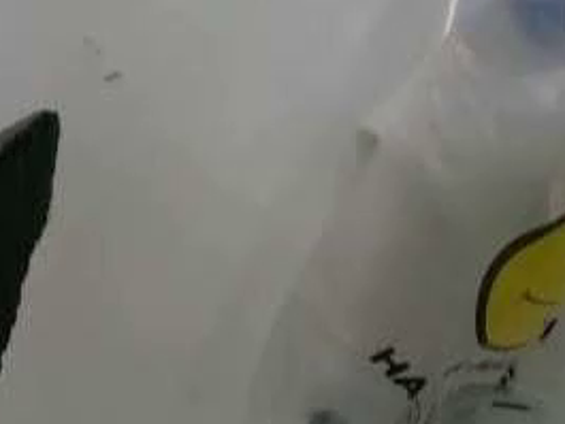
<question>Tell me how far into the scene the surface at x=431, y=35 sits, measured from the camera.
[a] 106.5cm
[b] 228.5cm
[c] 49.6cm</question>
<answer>[c] 49.6cm</answer>
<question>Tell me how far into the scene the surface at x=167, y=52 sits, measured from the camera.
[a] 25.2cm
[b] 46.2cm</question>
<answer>[b] 46.2cm</answer>
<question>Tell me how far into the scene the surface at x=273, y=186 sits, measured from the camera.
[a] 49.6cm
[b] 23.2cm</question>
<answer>[a] 49.6cm</answer>
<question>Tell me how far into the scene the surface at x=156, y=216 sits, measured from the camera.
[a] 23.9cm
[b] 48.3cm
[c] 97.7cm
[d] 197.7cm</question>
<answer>[b] 48.3cm</answer>
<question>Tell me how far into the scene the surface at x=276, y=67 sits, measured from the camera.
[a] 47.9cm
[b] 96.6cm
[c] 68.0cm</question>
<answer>[a] 47.9cm</answer>
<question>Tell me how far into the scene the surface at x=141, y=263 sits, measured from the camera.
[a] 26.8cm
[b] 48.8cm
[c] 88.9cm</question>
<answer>[b] 48.8cm</answer>
